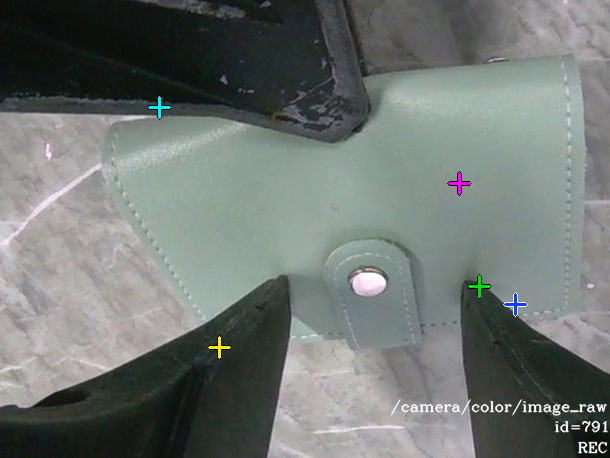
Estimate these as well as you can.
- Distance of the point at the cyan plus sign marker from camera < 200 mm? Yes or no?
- yes
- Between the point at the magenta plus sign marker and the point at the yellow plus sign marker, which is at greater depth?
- The point at the magenta plus sign marker is more distant.
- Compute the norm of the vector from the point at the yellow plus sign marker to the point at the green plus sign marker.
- approx 62 mm
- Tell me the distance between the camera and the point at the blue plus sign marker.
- 146 mm or so.
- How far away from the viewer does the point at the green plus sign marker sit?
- Looks like 129 mm.
